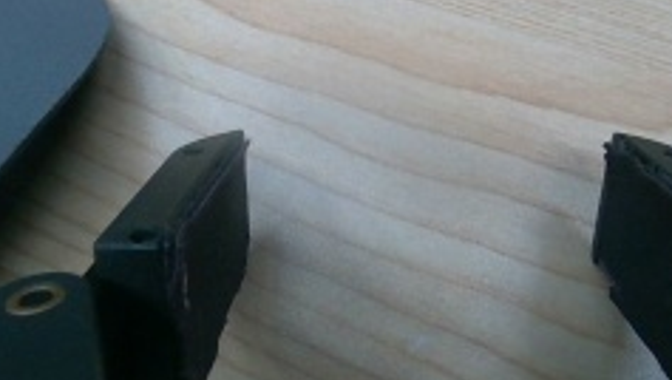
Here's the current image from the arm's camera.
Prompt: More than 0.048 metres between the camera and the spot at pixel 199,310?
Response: yep

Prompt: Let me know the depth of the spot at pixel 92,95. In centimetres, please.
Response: ~12.9 centimetres

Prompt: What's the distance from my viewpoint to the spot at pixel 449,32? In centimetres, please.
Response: ~13.3 centimetres

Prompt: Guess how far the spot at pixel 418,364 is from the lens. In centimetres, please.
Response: ~10.4 centimetres

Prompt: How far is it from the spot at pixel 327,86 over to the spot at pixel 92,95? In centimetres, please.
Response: ~4.9 centimetres

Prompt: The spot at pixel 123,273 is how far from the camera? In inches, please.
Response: ~2.6 inches

